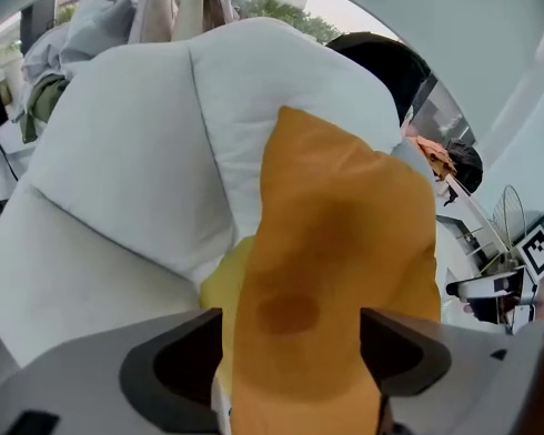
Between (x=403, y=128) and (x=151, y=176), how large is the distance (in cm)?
75.4

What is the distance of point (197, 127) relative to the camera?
0.212 metres

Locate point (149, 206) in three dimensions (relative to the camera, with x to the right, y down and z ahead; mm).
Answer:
(-152, -15, 189)

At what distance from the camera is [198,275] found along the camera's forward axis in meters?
0.274

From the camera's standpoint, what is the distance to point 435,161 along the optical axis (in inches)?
26.33

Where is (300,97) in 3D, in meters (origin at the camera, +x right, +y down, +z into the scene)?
(0.041, -0.195, 0.240)

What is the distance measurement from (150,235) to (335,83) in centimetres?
38.0

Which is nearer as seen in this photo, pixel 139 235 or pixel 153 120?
pixel 153 120

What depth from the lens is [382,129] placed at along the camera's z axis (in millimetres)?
302

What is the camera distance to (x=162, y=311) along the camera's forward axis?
184 mm

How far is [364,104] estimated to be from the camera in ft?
0.904

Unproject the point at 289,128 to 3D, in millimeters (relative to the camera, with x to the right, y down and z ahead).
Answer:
(22, -125, 221)

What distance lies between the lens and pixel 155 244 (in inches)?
8.10

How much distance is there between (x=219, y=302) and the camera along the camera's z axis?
0.254 m

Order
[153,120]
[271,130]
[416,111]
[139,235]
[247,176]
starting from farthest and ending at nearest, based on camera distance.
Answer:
1. [416,111]
2. [247,176]
3. [271,130]
4. [139,235]
5. [153,120]

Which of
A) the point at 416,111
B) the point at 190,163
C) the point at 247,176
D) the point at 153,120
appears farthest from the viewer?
the point at 416,111

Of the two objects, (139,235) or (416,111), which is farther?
(416,111)

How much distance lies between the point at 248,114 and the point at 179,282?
274mm

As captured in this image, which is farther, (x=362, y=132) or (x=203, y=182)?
(x=362, y=132)

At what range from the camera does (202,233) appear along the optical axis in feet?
0.853

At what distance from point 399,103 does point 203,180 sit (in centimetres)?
56.4

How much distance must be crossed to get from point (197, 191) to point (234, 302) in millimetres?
181

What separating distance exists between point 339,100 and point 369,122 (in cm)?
8.4
